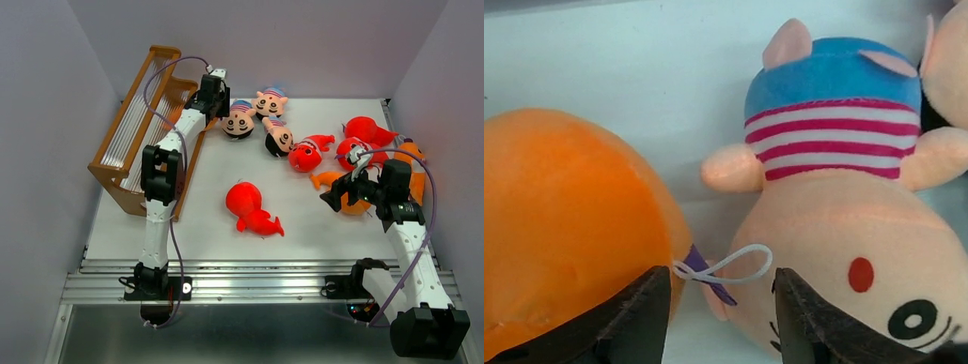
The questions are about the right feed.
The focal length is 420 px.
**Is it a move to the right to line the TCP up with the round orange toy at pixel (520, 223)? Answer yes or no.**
no

